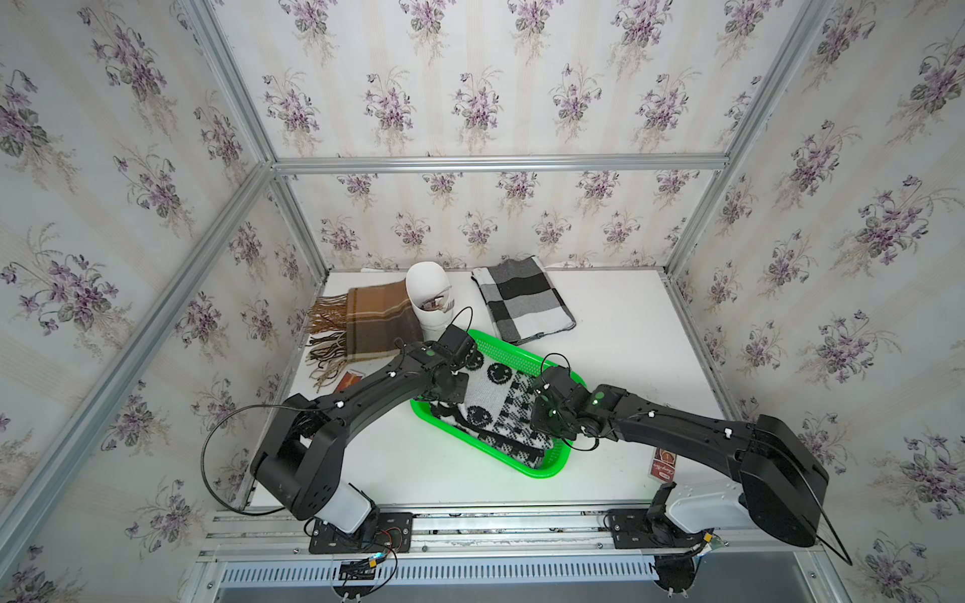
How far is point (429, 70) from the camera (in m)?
0.828
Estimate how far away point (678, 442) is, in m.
0.504
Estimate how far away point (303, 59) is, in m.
0.797
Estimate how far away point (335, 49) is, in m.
0.790
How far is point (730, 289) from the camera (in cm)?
101.1
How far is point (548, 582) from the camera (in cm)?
70.2
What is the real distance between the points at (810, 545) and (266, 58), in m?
1.223
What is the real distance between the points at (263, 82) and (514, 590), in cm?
118.9
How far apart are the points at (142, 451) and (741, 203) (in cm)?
139.1
